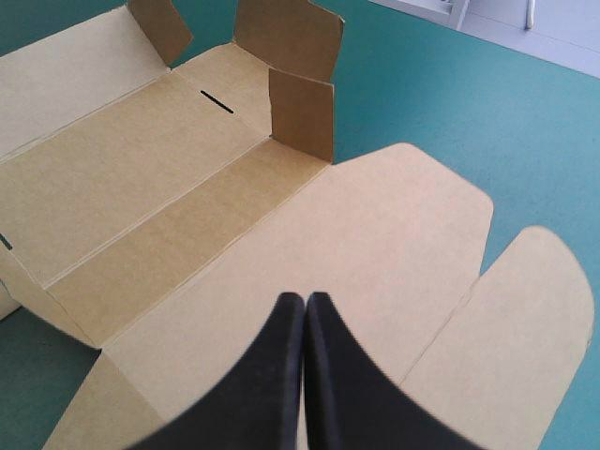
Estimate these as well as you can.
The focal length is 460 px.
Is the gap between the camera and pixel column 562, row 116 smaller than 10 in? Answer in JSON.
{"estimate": false}
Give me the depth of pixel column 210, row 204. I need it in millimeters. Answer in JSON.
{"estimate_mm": 467}
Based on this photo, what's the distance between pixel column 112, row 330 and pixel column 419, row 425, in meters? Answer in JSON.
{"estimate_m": 0.36}
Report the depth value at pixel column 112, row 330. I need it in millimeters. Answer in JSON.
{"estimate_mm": 380}
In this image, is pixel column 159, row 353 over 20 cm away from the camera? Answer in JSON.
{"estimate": true}
